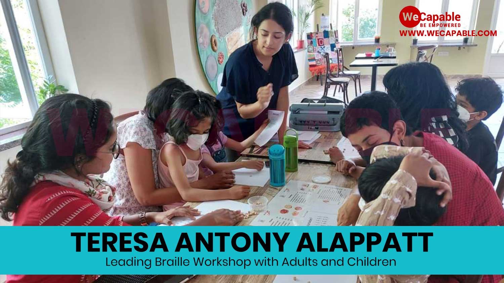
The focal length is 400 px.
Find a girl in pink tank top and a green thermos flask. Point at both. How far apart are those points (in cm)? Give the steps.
Girl in pink tank top: pixel (189, 146), depth ≈ 186.3 cm
Green thermos flask: pixel (291, 151), depth ≈ 191.4 cm
Offset across the image ≈ 48.3 cm
Depth offset = 191.4 - 186.3 = 5.1 cm
Total distance = √(offset across the image² + depth offset²) = √(48.3² + 5.1²) = 48.6 cm
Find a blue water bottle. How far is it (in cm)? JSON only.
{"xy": [277, 165], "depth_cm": 176.5}
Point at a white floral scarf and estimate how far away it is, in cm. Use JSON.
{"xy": [85, 187], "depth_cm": 137.1}
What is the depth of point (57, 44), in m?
2.49
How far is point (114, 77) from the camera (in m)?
2.83
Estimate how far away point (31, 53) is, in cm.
247.1
